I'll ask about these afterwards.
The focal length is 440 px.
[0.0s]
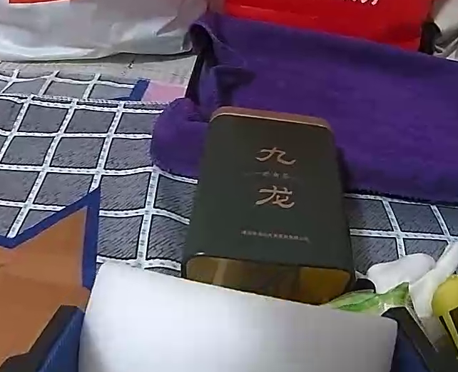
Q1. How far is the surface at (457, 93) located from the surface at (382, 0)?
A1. The surface at (382, 0) lies at a distance from the surface at (457, 93) of about 133 mm.

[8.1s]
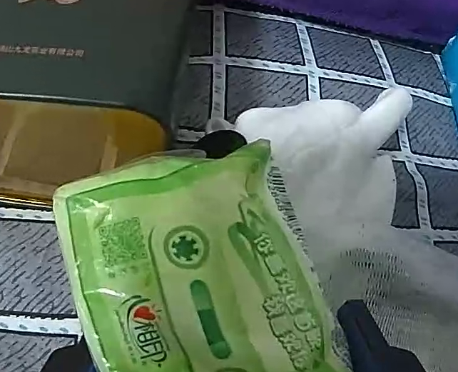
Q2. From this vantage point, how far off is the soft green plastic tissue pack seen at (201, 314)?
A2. Measured from the camera, the soft green plastic tissue pack seen at (201, 314) is 87 mm away.

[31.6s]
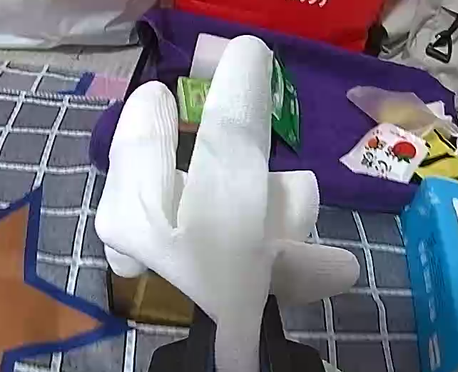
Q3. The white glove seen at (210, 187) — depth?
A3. From the viewpoint of this photo, the white glove seen at (210, 187) is 113 mm away.

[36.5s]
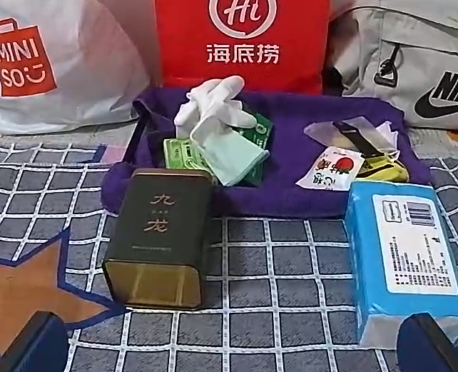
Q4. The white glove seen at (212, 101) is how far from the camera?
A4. The white glove seen at (212, 101) appears at a camera distance of 497 mm.

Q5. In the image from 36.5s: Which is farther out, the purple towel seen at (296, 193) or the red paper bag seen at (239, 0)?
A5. Seen from the camera, of the purple towel seen at (296, 193) and the red paper bag seen at (239, 0) the further one is the red paper bag.

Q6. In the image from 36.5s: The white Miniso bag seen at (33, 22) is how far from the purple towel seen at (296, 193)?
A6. Taking depth into account, the purple towel seen at (296, 193) and the white Miniso bag seen at (33, 22) are 351 mm apart.

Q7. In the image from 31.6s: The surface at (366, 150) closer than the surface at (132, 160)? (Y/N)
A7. N

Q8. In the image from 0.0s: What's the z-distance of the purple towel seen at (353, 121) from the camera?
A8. The estimated depth of the purple towel seen at (353, 121) from the camera is 379 mm.

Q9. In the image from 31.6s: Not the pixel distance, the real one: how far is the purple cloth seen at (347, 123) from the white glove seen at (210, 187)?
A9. As the crow flies, the purple cloth seen at (347, 123) to the white glove seen at (210, 187) is 343 mm.

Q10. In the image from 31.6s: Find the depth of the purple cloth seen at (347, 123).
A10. The purple cloth seen at (347, 123) is at a depth of 427 mm.

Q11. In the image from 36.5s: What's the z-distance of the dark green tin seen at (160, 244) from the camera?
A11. Looking through the camera, the dark green tin seen at (160, 244) is about 344 mm away.

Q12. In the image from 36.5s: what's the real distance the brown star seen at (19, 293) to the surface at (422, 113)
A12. The estimated distance from the surface at (422, 113) to the brown star seen at (19, 293) is 560 mm.

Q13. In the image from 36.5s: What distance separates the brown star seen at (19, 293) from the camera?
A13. Along the camera's viewing axis, the brown star seen at (19, 293) is 369 mm out.

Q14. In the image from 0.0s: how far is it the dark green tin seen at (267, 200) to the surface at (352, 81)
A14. The vector from the dark green tin seen at (267, 200) to the surface at (352, 81) has a length of 272 mm.

